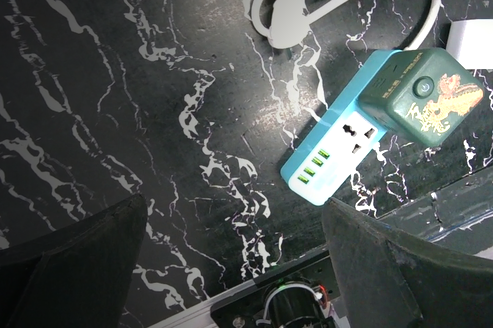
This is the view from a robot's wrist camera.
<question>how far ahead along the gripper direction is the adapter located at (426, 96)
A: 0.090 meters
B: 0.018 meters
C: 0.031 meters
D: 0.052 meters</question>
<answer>A</answer>
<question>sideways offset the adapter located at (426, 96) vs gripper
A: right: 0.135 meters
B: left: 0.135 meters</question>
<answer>A</answer>
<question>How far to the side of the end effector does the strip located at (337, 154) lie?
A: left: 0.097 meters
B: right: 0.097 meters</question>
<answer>B</answer>
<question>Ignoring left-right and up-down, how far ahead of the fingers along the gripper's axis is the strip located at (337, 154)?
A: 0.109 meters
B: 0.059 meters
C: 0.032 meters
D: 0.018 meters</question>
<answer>A</answer>
